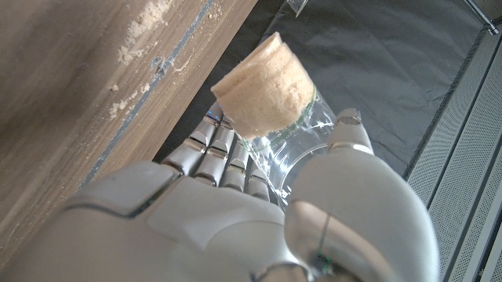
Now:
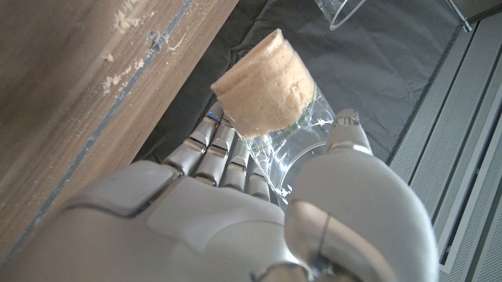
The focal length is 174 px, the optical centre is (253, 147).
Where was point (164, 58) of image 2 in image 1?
[170, 79]
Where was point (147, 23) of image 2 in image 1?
[151, 52]
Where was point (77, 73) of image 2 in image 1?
[83, 104]
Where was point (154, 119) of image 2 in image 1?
[164, 133]
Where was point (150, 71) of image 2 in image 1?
[157, 92]
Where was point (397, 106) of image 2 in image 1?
[414, 115]
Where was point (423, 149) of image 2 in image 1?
[448, 159]
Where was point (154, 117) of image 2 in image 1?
[163, 131]
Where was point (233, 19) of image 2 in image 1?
[241, 36]
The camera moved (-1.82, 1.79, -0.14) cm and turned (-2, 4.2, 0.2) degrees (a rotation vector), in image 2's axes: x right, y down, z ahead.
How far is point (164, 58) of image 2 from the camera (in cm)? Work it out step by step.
Match in image 1: (170, 79)
Lens distortion: small, but non-square pixels can throw off triangulation
Estimated depth ≈ 29.8 cm
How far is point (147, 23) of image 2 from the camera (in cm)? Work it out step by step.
Match in image 1: (151, 52)
Lens distortion: small, but non-square pixels can throw off triangulation
Estimated depth ≈ 20.1 cm
